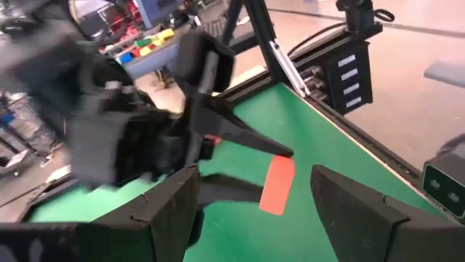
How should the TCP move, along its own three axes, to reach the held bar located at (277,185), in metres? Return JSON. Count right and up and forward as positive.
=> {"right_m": 0.02, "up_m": -0.03, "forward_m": 0.04}
